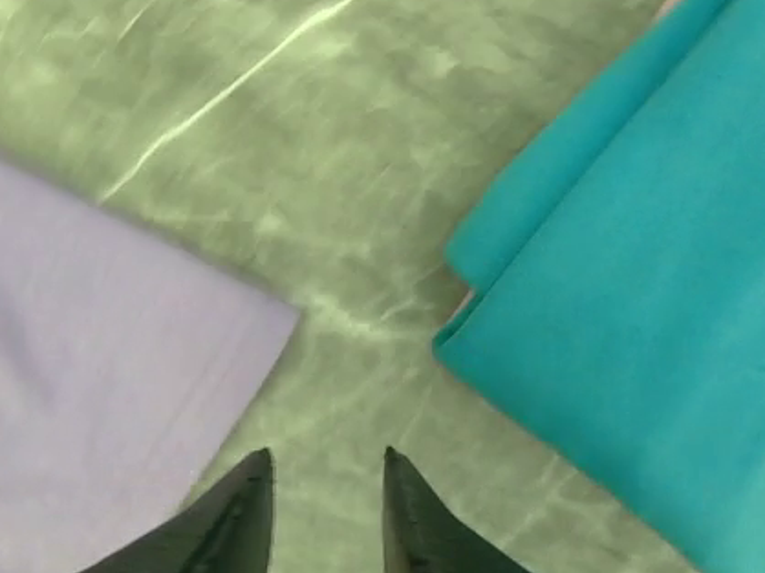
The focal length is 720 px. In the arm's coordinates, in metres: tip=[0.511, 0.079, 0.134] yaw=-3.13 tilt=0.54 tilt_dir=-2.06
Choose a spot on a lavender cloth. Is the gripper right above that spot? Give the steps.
Lavender cloth: at (0, 378)
Spot straight below the gripper: (245, 300)
Offset right in the picture ≈ -0.085 m
Offset up in the picture ≈ -0.020 m
Picture right, in the arm's axes = (cos(yaw), sin(yaw)) = (cos(-3.13), sin(-3.13)) = (-1.000, -0.012)
Picture up, in the arm's axes = (-sin(yaw), cos(yaw)) = (0.012, -1.000)
Move = offset right * picture right + offset up * picture up = -0.085 * (-1.000, -0.012) + (-0.020) * (0.012, -1.000) = (0.085, 0.021) m
Target = tip + move = (0.511, 0.079) + (0.085, 0.021) = (0.596, 0.100) m
Length of the move = sqrt(0.085^2 + 0.021^2) = 0.088 m
Lined up (within 0.02 m)? 0.088 >= 0.02, so no
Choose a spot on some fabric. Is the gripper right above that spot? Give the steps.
Fabric: at (692, 264)
Spot straight below the gripper: (245, 300)
Offset right in the picture ≈ 0.150 m
Offset up in the picture ≈ 0.014 m
Picture right, in the arm's axes = (cos(yaw), sin(yaw)) = (cos(-3.13), sin(-3.13)) = (-1.000, -0.012)
Picture up, in the arm's axes = (-sin(yaw), cos(yaw)) = (0.012, -1.000)
Move = offset right * picture right + offset up * picture up = 0.150 * (-1.000, -0.012) + 0.014 * (0.012, -1.000) = (-0.150, -0.016) m
Target = tip + move = (0.511, 0.079) + (-0.150, -0.016) = (0.361, 0.063) m
Length of the move = sqrt((-0.150)^2 + (-0.016)^2) = 0.151 m
Lined up (within 0.02 m)? 0.151 >= 0.02, so no
